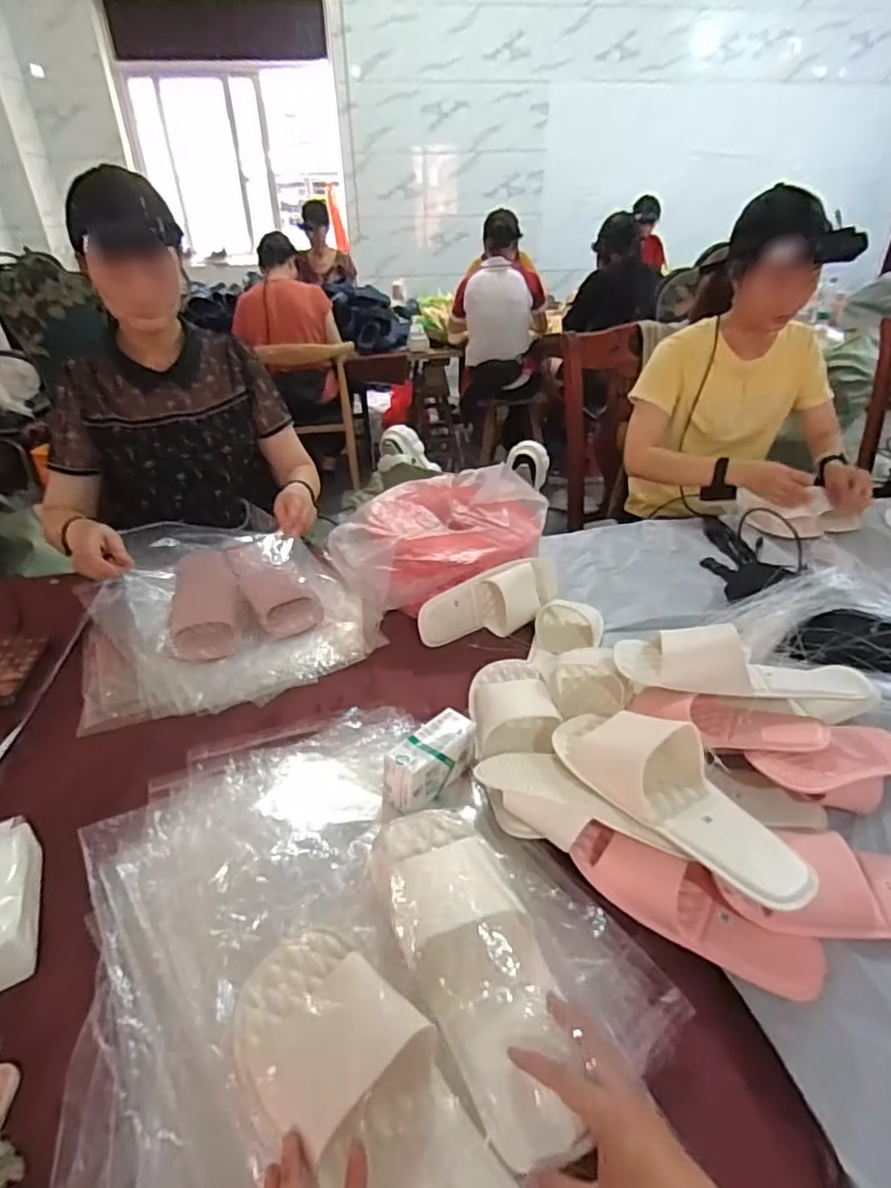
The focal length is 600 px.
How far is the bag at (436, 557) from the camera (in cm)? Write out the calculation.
Edges: (343, 582), (533, 487)
True span across the line of sight ≈ 34.3 cm
Span in pixels = √((533 - 343)² + (582 - 487)²) = 212 px
Distance = focal length · true span / span in pixels = 600 · 34.3 / 212 = 97.1 cm
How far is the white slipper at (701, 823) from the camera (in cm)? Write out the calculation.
Edges: (565, 721), (816, 895)
True span across the line of sight ≈ 29.5 cm
Span in pixels = √((816 - 565)² + (895 - 721)²) = 305 px
Distance = focal length · true span / span in pixels = 600 · 29.5 / 305 = 58.0 cm
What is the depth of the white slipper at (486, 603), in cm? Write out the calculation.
Edges: (420, 638), (554, 578)
True span across the line of sight ≈ 22.1 cm
Span in pixels = √((554 - 420)² + (638 - 578)²) = 147 px
Distance = focal length · true span / span in pixels = 600 · 22.1 / 147 = 90.2 cm
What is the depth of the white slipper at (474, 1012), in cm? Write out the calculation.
Edges: (416, 813), (560, 1165)
True span across the line of sight ≈ 30.4 cm
Span in pixels = √((560 - 416)² + (1165 - 813)²) = 380 px
Distance = focal length · true span / span in pixels = 600 · 30.4 / 380 = 48.0 cm
